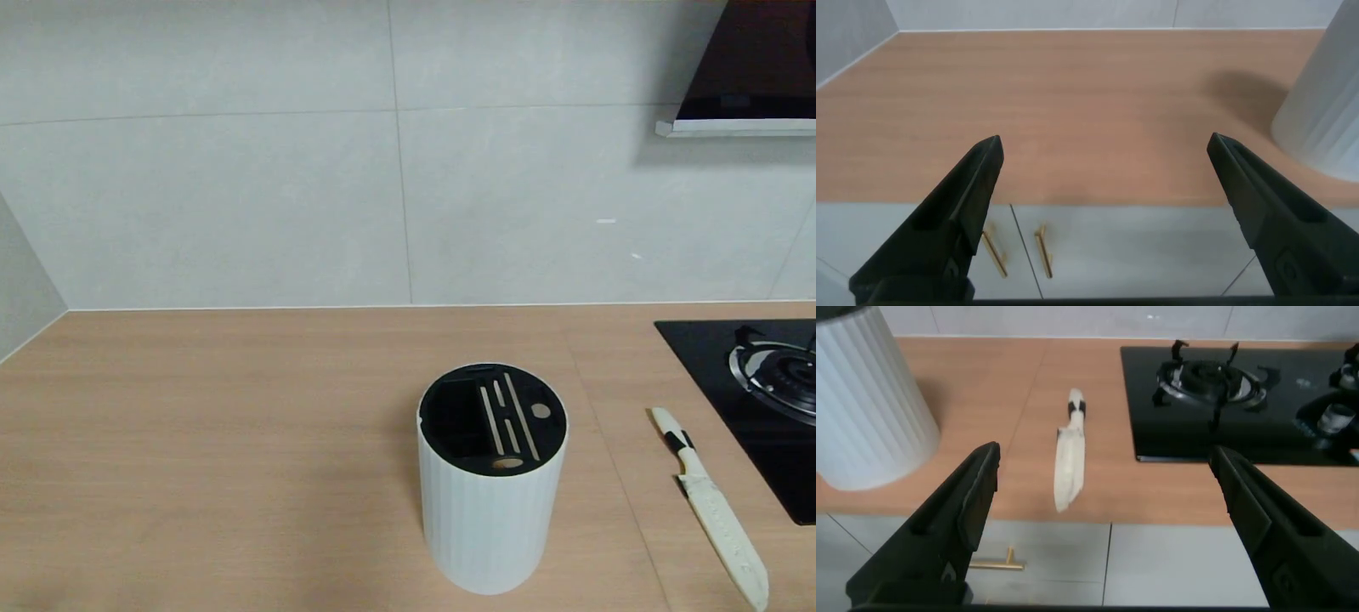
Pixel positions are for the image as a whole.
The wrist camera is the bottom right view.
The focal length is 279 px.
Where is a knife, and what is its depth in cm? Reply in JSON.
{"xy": [1070, 451], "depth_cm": 37.1}
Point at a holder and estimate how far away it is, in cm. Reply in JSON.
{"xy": [867, 399], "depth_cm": 31.0}
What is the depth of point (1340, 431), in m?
0.438
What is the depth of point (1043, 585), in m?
0.561
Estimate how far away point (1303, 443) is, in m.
0.421
